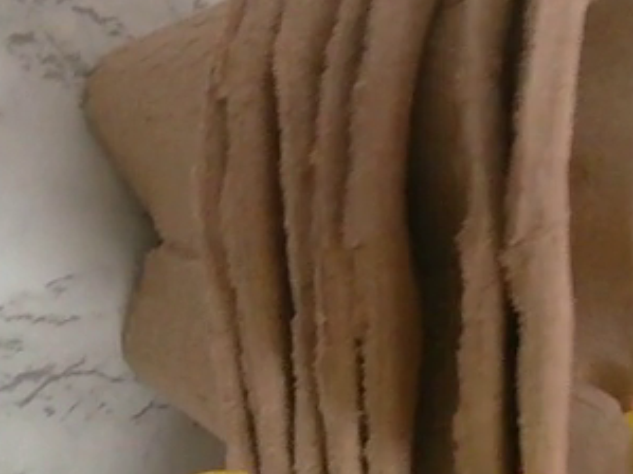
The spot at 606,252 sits 6.6 in from the camera.
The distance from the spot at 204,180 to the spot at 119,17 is 2.0 in.
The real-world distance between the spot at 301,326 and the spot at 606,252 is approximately 3.6 in.
